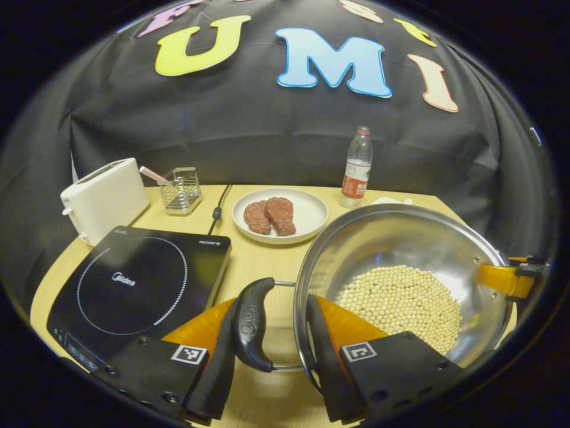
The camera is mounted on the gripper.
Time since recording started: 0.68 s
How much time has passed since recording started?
0.68 seconds have passed since recording started.
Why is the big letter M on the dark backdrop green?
The big letter M is actually blue, not green.
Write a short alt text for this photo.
A fisheye view of a gripper holding a metal pan of small pale balls over a table with kitchen items.
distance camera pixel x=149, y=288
181 mm
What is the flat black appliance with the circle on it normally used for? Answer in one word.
Cooking
